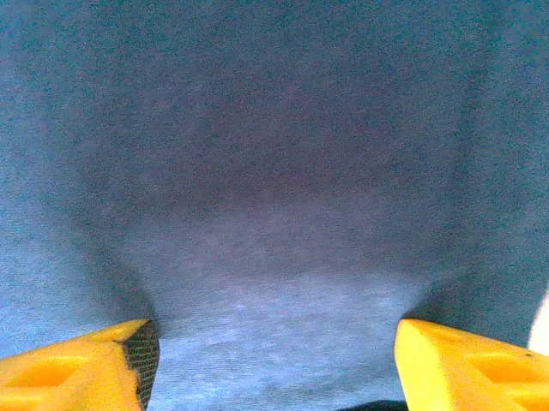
The spot at <109, 398>: more than 6.6 in from the lens or not?
Answer: No
What's the depth of the spot at <344, 341> in this frame? Answer in inches.
Answer: 4 in
Camera distance of the spot at <23, 140>? Answer in inches.
Answer: 3 in
Estimate how far the spot at <401, 140> lies from the spot at <23, 140> in the physical scene. Answer in inches.
Answer: 3 in
Quick check: how far is the spot at <384, 189> from the spot at <344, 341>? Answer in inches.
Answer: 2 in
Distance of the spot at <282, 24> from the lens? Answer in inches.
Answer: 2 in
So how far away from us is the spot at <384, 189> in this picture? Answer in inches.
Answer: 3 in
